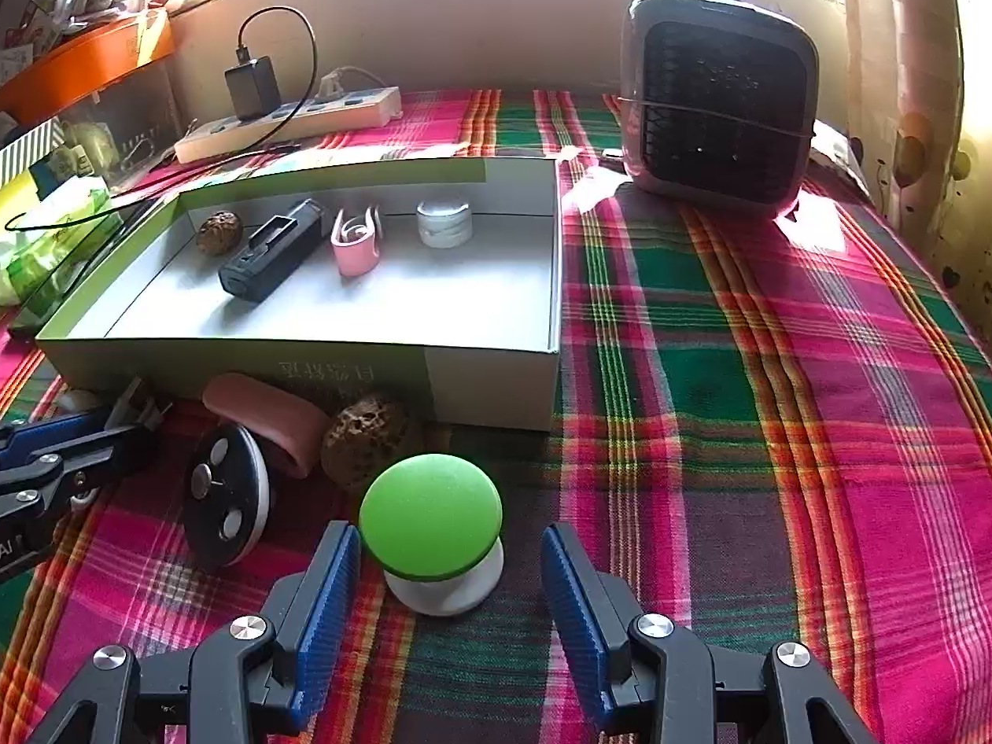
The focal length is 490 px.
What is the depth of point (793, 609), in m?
0.107
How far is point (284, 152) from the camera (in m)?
0.385
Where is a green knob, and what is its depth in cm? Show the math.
Location: (432, 517)
Edge pixels: (382, 566), (500, 497)
Size in pixels = √((500 - 382)² + (566 - 497)²) = 137 px
Physical size ≈ 3.1 cm
Depth = focal length × physical size / size in pixels = 490 × 3.1 / 137 = 11.1 cm
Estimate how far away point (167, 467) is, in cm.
16.5
